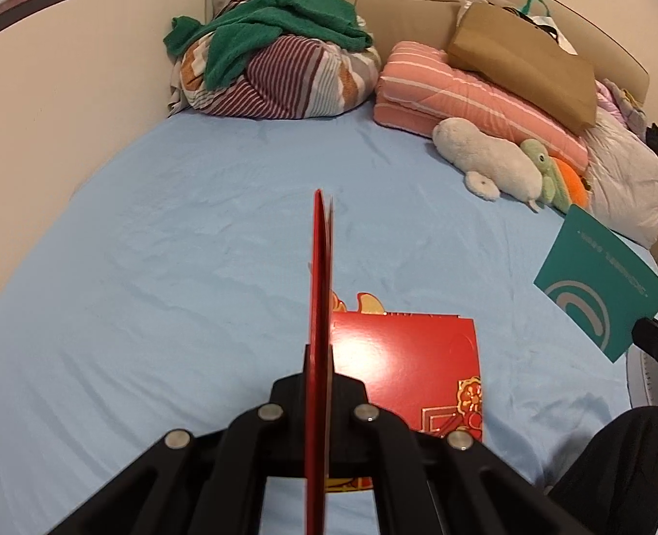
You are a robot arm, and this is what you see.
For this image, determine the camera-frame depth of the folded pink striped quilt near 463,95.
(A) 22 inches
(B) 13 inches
A
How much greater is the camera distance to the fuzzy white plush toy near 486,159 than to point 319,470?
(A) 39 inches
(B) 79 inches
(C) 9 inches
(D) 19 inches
D
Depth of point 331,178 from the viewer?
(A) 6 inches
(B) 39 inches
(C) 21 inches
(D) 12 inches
C
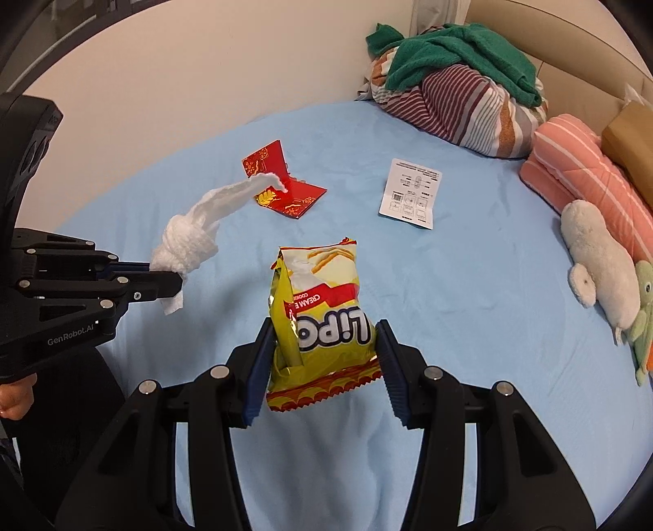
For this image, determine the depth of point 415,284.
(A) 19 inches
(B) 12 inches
B
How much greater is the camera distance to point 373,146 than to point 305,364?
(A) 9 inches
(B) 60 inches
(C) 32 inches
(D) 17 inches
D
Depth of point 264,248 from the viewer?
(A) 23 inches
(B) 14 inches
B
